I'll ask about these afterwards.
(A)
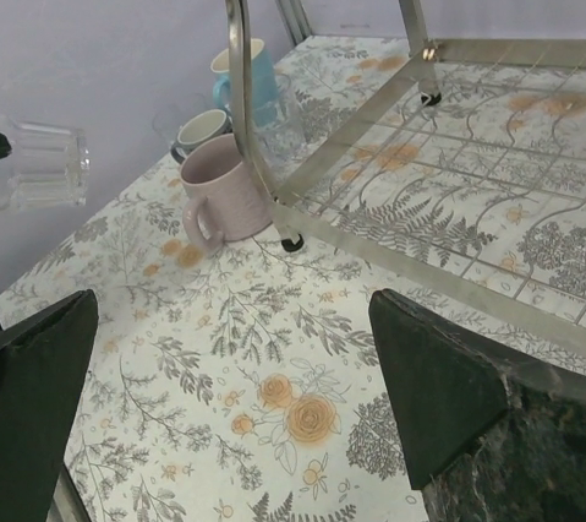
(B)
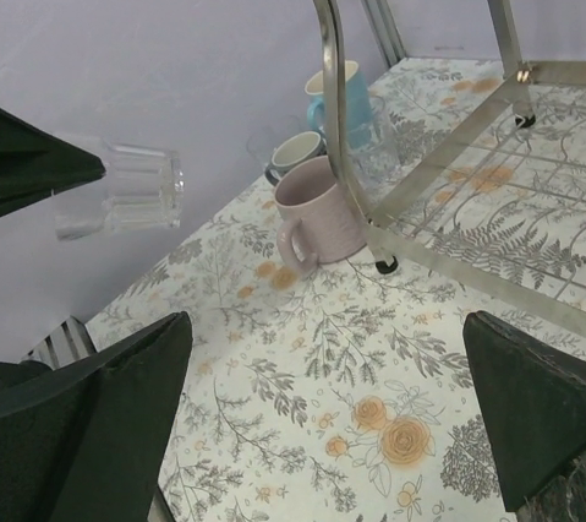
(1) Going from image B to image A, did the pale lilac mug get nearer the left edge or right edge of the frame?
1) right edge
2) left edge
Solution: 2
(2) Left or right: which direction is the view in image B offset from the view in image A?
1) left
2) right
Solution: 1
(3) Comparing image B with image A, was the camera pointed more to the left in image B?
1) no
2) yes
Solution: 2
